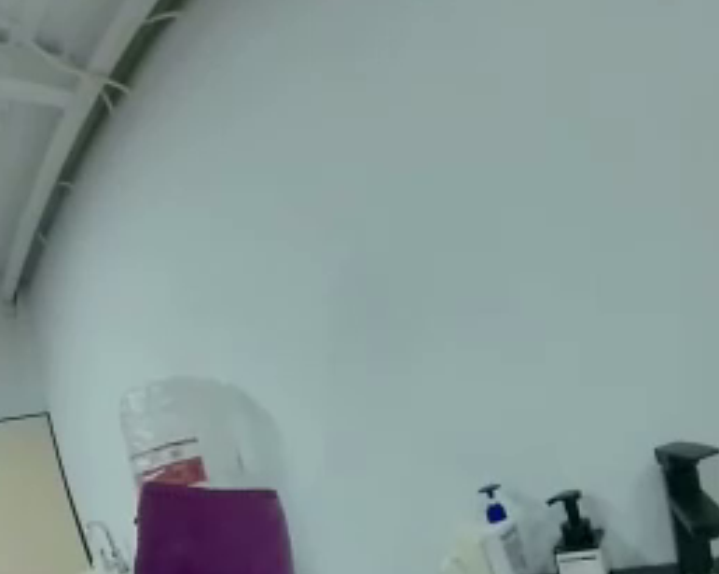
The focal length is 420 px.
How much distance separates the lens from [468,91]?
2.452 feet

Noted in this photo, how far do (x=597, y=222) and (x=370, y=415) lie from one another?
1.701ft

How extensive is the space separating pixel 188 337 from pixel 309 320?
496 millimetres

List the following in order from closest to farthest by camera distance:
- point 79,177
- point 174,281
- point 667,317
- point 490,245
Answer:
point 667,317
point 490,245
point 174,281
point 79,177

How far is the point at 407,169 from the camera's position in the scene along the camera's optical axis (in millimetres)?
804

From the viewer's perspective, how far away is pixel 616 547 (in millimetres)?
473

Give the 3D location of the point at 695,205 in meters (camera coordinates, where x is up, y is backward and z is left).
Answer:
(0.143, -0.500, -0.448)

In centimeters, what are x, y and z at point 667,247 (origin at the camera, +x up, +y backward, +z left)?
(8.0, -51.6, -41.7)

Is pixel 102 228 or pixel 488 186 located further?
pixel 102 228

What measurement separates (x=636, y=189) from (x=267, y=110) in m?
0.859

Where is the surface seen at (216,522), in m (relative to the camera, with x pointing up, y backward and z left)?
(-0.092, -0.152, 0.062)

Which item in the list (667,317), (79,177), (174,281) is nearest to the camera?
(667,317)

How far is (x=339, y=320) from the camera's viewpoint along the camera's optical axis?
85.8 centimetres

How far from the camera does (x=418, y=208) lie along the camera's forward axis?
0.777 metres

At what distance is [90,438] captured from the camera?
1.772 m

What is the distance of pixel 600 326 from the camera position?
0.556 m

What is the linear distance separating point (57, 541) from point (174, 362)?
1845mm

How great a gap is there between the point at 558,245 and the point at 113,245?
5.303 ft

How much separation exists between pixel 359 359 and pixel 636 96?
646 millimetres

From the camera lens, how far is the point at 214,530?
15.0cm

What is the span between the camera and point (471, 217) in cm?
71.0

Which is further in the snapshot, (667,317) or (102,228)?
(102,228)

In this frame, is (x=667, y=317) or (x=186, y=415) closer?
(x=667, y=317)
